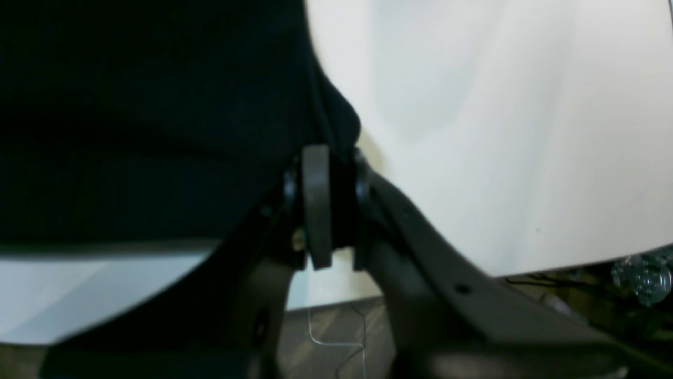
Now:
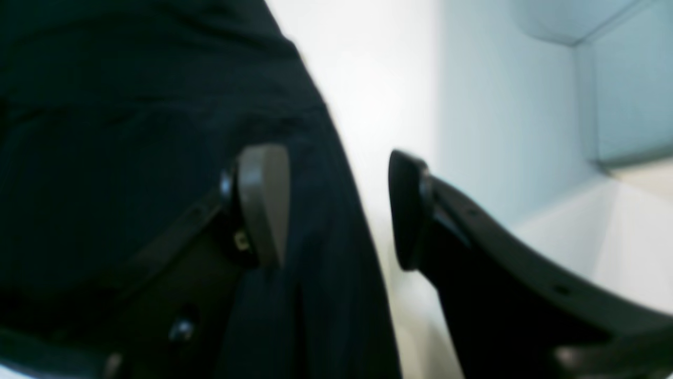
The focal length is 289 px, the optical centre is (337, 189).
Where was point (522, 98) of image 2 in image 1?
out of view
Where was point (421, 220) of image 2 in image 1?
on the gripper
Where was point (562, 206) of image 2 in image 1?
out of view
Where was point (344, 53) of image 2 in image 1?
out of view
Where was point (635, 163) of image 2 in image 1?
out of view
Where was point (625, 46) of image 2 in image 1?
out of view
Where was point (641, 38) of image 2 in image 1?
out of view
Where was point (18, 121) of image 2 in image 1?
out of view
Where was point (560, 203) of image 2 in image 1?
out of view
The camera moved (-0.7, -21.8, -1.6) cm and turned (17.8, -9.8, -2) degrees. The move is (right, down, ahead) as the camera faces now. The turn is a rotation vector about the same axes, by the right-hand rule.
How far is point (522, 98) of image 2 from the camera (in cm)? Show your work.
Match in image 1: out of view, so can't triangulate
Depth: about 22.4 cm
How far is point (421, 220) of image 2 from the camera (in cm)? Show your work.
Match in image 1: it moves with the camera, so can't triangulate
Depth: about 8.6 cm
